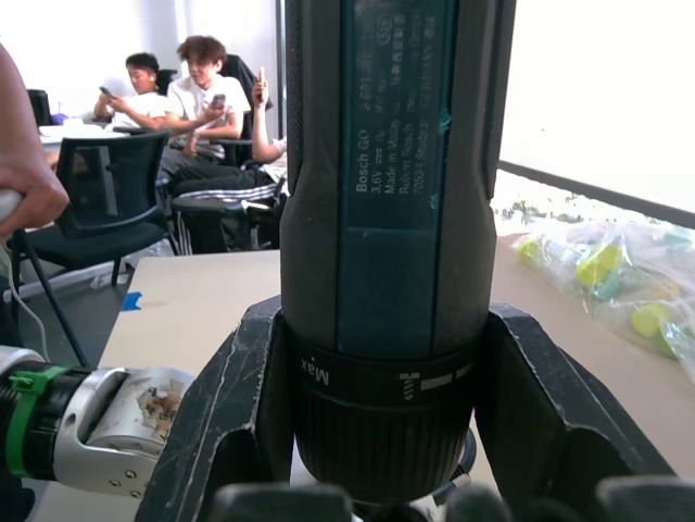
measured distance the barrel located at (384, 218) to pixel (261, 381): 1.2in
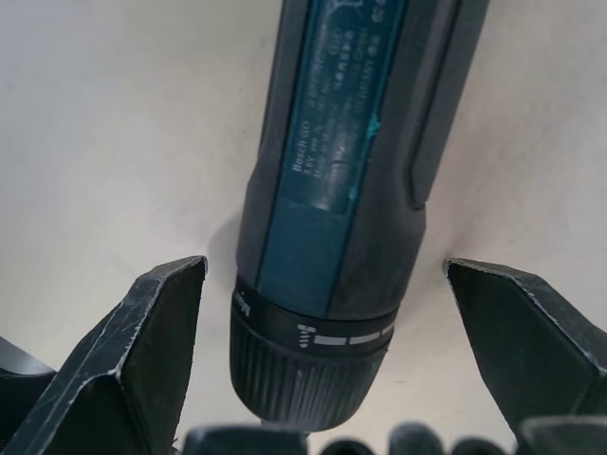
measured distance pixel (505, 168) to the electric screwdriver located at (356, 181): 1.9in
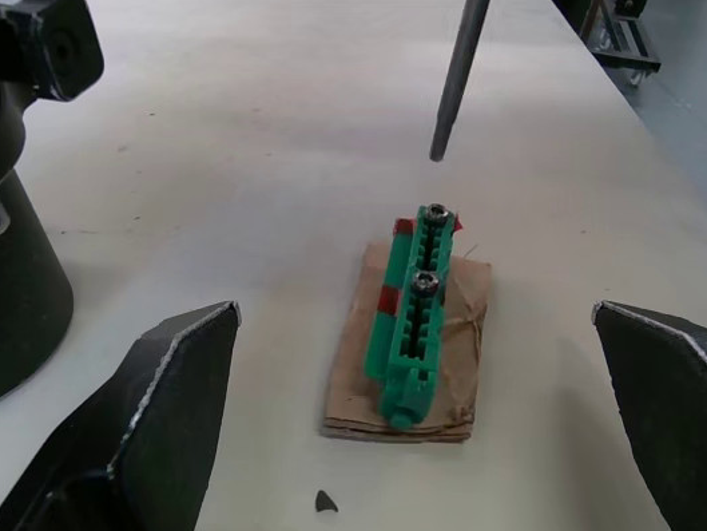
measured distance the small green-and-black block located at (410, 317) to the brown scrap located at (464, 369): 0.6in
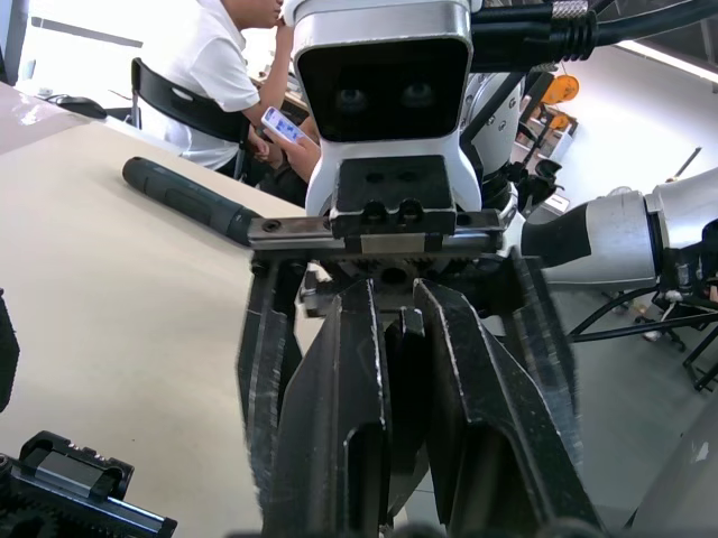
measured distance the white shirt located at (219, 67) to pixel (279, 221): 44.8in
